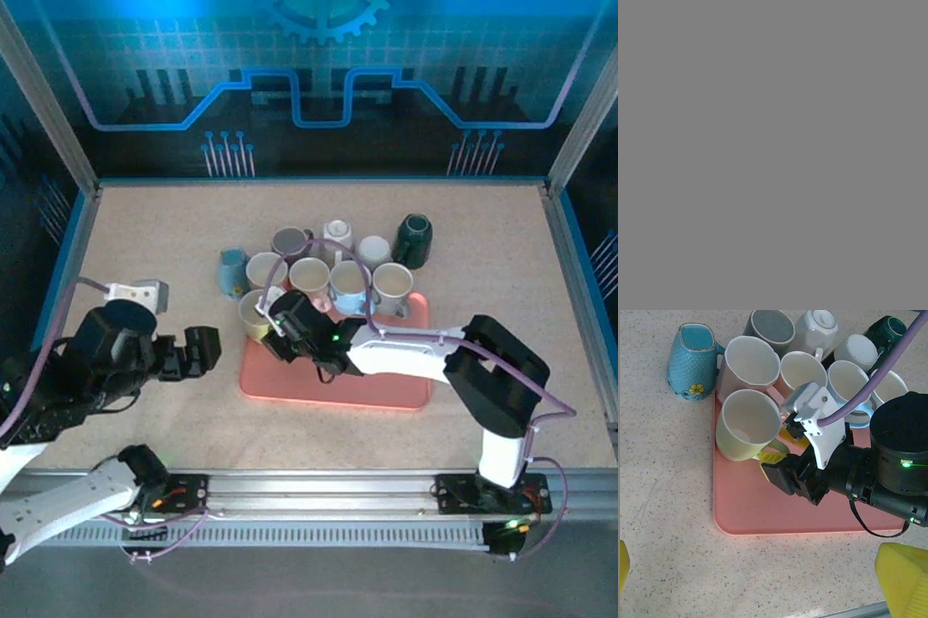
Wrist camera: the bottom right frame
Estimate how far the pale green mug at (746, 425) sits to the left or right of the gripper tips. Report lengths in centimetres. Left by 0.8 cm.
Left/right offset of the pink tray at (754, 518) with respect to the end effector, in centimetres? Right by 0.5 cm.
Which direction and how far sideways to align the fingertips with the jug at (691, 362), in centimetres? Left by 8.6 cm.
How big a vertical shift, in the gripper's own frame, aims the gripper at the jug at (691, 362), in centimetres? Up by 4.1 cm.
